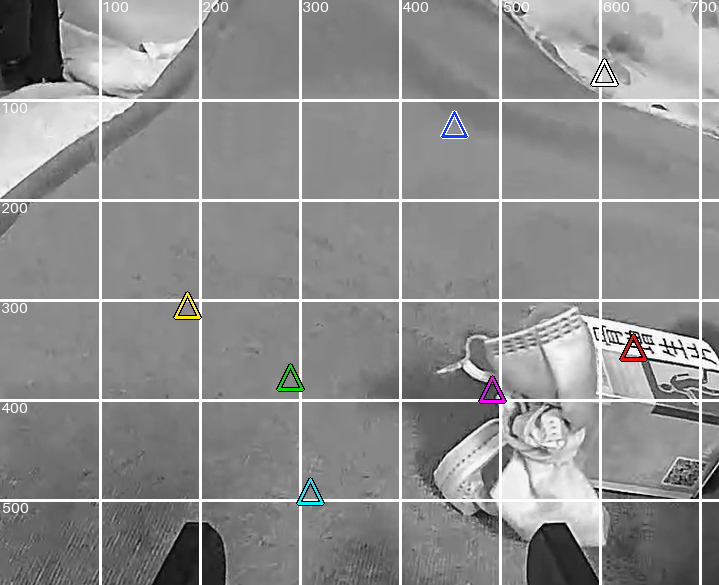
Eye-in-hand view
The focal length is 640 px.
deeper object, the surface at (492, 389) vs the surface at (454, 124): The surface at (454, 124)
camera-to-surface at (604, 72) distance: 0.72 meters
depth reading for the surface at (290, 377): 0.24 meters
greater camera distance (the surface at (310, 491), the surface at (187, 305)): The surface at (187, 305)
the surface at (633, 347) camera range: 0.22 meters
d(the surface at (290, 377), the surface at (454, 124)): 0.30 meters
